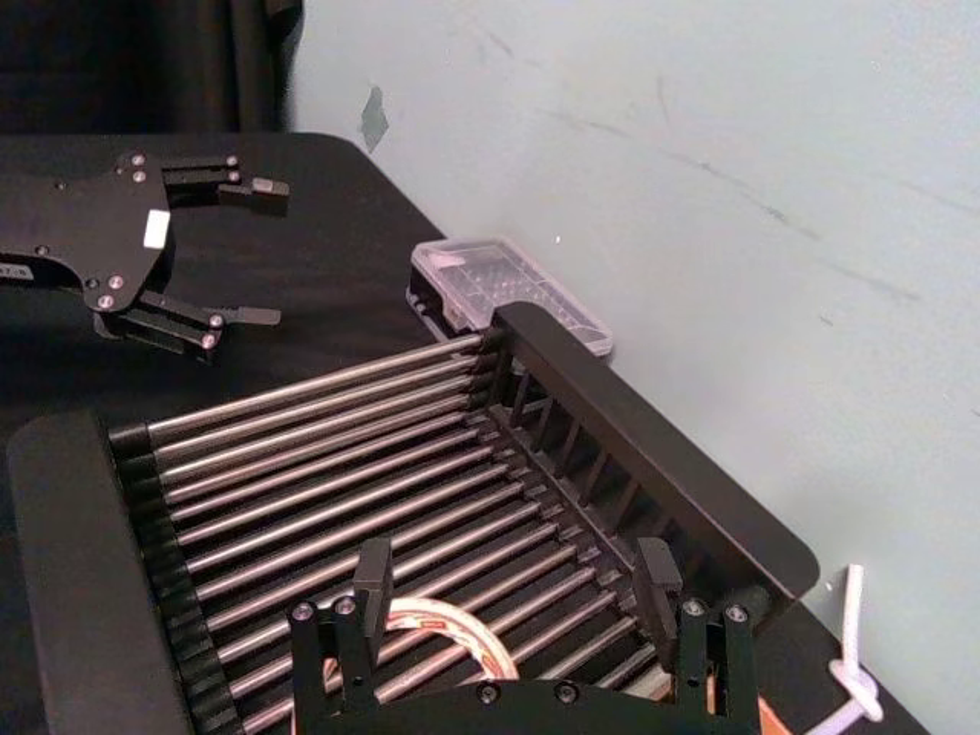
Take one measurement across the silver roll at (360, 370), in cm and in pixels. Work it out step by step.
Actual size ≈ 17.1 cm
Endpoints: (151, 435), (477, 335)
Size in pixels = √((477 - 151)² + (435 - 335)²) = 341 px
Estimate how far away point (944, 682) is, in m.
0.291
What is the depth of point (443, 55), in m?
0.537
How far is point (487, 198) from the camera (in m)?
0.529
